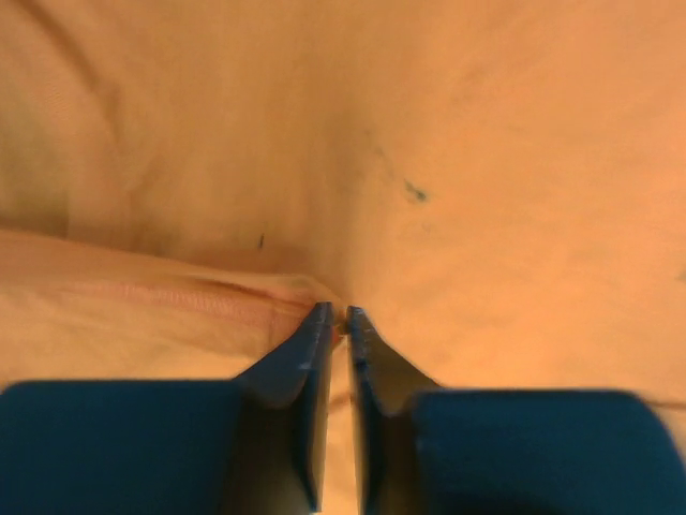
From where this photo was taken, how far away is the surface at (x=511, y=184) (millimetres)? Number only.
169
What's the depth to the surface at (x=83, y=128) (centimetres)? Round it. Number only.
14
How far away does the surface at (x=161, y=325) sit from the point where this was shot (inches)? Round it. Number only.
6
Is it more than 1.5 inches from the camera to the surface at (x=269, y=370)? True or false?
True.
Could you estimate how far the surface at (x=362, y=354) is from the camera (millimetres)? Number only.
97
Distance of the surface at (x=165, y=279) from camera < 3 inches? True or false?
False.
